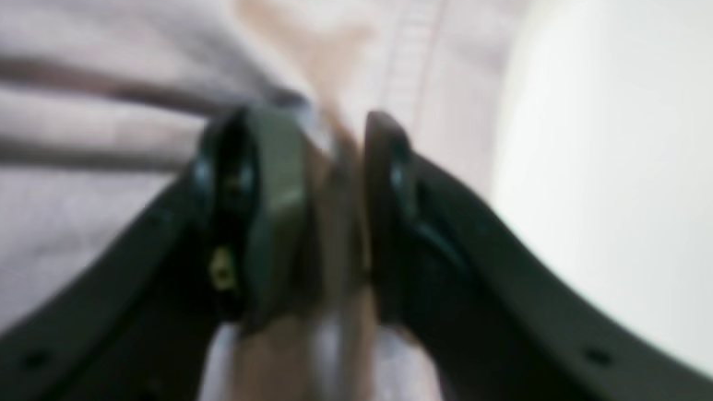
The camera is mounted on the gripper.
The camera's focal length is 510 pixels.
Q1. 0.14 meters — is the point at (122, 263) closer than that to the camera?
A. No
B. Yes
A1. B

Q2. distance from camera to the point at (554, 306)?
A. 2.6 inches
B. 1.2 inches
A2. A

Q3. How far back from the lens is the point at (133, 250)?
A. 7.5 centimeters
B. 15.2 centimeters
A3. A

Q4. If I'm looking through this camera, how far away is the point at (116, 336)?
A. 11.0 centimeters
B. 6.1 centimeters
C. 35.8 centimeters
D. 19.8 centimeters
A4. B

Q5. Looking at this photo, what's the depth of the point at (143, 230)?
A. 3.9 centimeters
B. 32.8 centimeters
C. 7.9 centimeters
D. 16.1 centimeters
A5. C

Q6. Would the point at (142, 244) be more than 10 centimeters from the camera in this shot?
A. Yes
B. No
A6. B

